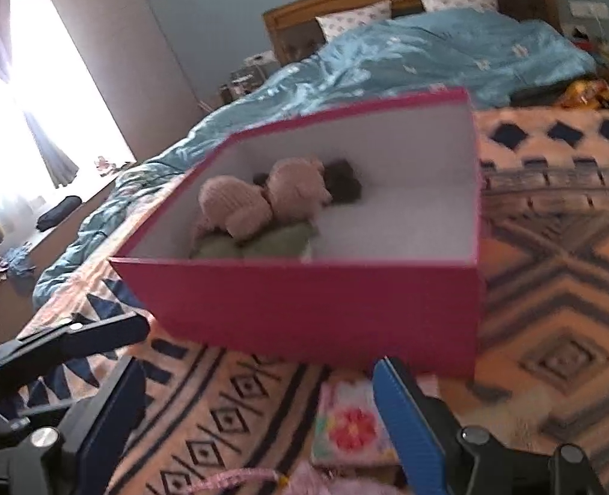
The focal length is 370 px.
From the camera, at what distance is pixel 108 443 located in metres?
0.07

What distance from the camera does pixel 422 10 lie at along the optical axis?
5.286ft

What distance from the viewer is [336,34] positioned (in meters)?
1.81

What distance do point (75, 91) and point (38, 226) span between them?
986mm

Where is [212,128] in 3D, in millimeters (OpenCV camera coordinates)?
(-358, -482, 1401)

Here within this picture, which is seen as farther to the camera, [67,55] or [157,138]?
[157,138]

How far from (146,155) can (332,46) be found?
5.091ft

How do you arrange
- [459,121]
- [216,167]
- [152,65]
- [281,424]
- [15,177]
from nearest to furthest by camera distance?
[281,424] → [459,121] → [216,167] → [15,177] → [152,65]

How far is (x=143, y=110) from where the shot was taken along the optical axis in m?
2.42

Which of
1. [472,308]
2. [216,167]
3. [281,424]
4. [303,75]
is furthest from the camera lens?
[303,75]

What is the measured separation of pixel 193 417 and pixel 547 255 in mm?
316

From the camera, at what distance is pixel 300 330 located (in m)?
0.24

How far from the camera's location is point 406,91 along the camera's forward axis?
0.99 metres

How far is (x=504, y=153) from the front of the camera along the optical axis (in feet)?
1.27

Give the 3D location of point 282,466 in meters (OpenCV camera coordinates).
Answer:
(-0.010, 0.141, 0.209)

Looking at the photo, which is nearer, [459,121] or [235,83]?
[459,121]

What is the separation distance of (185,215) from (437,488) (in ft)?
1.18

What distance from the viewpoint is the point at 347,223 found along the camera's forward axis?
0.39 metres

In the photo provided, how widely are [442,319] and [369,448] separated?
0.262 ft

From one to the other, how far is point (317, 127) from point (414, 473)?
1.214 feet

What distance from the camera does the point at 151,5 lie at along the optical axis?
2334 millimetres

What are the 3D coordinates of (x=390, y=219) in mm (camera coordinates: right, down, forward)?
(87, -29, 365)
